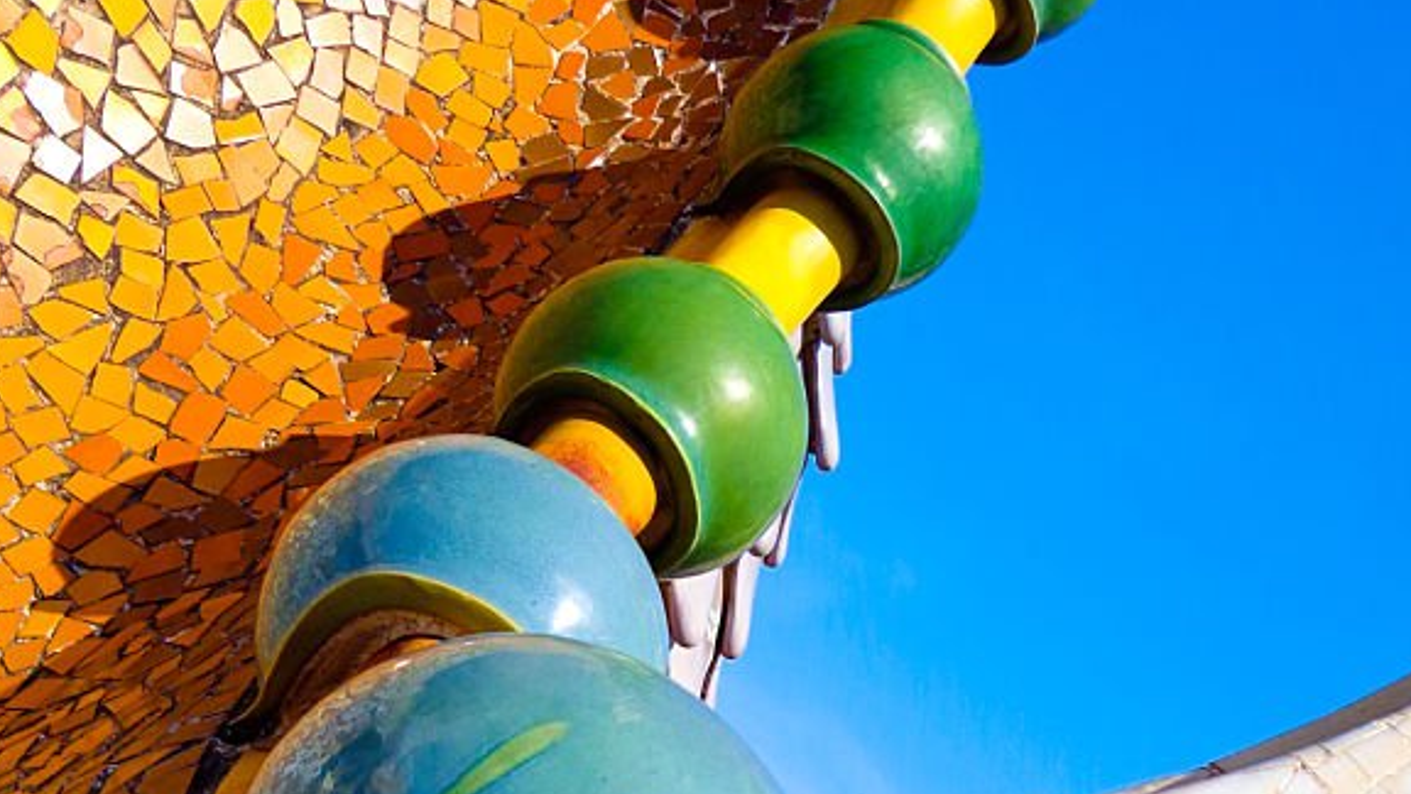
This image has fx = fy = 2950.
How far back from the lens is the spot at [231, 385]? Tell me briefly. Answer: 2.77 m from the camera.
Report the point-to-point distance between the yellow ceramic cylinder at [780, 248] and the spot at [701, 476]. Tell me briefly. Answer: ~0.36 m
Is distance camera to the yellow ceramic cylinder at [780, 248] smaller than 3 m? Answer: yes
Could you work out the distance between the spot at [567, 199] and the spot at [231, 385]? Tell me briefly. Answer: 0.46 m or so.
closer one? the spot at [701, 476] / the spot at [135, 474]
Tell me briefly. Answer: I'd say the spot at [701, 476].
